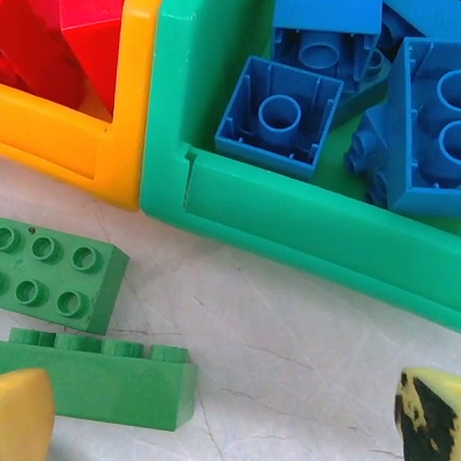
Query: I'm trying to aim at the orange bin seen at 0,113 — tell me the sideways and up/down shift. Use a full sentence.
Result: Before approaching the orange bin seen at 0,113, the arm must first move 7.6 centimeters left and 3.6 centimeters up.
Query: I'm trying to aim at the green bin seen at 315,224 — tell me the sideways and up/down shift. Use a full sentence.
Result: Before approaching the green bin seen at 315,224, the arm must first move 2.7 centimeters right and 1.2 centimeters up.
Query: Does the eight-stud green brick seen at 29,271 lie closer than 7.3 centimeters to the tips of the claw? Answer yes or no.
Result: No
Query: For alignment with the long green brick seen at 88,382, would you move the gripper left or right? Use a full sentence.
Result: In the photo, the long green brick seen at 88,382 is found to the left of the gripper.
Query: Compute the depth of the green bin seen at 315,224 in camera coordinates. Use a full sentence.
Result: Measured from the camera, the green bin seen at 315,224 is 13.4 centimeters away.
Query: The long green brick seen at 88,382 — how far ahead of the fingertips along the approach axis? Use a full sentence.
Result: In the pointing direction, the distance still to close between the jaws and the long green brick seen at 88,382 is 3.4 centimeters.
Query: From the camera, how far is the orange bin seen at 0,113? Use a full sentence.
Result: The estimated depth of the orange bin seen at 0,113 from the camera is 15.7 centimeters.
